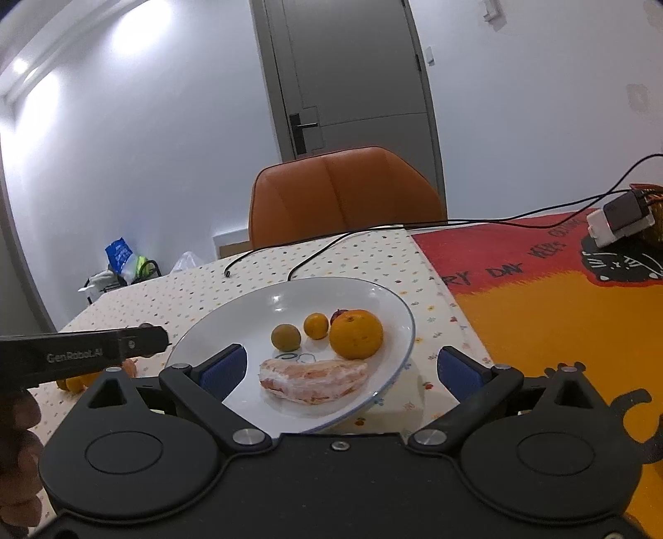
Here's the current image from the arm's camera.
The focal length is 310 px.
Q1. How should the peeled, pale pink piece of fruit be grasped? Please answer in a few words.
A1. Gently, with minimal squeezing.

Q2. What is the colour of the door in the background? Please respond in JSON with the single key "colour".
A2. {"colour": "grey"}

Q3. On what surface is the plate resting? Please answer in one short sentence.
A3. The plate is resting on a table with a pale surface covered in a small, scattered pattern.

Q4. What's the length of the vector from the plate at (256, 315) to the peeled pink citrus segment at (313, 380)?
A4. ~129 millimetres

